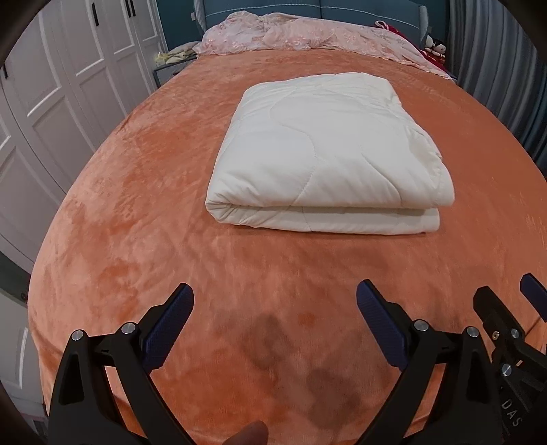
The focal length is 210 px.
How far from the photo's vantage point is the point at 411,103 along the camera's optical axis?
1.419ft

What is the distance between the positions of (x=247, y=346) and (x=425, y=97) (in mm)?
834

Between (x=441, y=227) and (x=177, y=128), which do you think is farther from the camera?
(x=177, y=128)

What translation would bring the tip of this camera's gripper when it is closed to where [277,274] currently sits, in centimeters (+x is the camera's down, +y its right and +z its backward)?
(1.4, 0.5, -7.0)

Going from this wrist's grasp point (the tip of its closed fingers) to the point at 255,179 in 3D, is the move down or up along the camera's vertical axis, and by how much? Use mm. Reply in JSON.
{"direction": "up", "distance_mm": 72}

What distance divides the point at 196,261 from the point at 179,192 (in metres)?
0.117

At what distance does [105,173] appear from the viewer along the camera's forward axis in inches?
13.05

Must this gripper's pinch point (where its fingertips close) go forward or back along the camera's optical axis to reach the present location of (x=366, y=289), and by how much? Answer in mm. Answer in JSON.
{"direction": "back", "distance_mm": 33}

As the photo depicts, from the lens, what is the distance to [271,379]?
0.474ft

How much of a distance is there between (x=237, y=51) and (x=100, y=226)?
1.221 meters

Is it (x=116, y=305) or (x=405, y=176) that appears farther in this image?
(x=116, y=305)

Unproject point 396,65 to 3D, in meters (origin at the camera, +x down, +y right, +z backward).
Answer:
(-0.879, 0.685, -0.770)

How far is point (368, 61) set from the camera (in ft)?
2.458

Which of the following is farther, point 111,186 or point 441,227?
point 111,186

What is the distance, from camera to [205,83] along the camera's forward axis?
1.890ft

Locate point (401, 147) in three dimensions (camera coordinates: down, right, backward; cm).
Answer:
(-7.0, 11.8, -15.8)

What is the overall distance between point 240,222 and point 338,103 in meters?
0.170

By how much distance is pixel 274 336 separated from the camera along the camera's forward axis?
0.166 m

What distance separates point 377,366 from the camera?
14.0 cm

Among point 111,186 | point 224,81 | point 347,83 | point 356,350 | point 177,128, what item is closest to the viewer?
point 356,350

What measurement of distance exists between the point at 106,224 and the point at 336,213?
32.5 centimetres

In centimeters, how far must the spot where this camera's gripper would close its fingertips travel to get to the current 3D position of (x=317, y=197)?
8.0

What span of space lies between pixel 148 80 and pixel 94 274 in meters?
1.783

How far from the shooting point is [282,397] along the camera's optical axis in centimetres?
13.4

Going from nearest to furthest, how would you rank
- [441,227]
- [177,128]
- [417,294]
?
[417,294] → [441,227] → [177,128]

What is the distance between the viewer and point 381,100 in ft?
0.713

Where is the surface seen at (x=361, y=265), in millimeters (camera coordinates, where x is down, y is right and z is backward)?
(42, 90, -198)
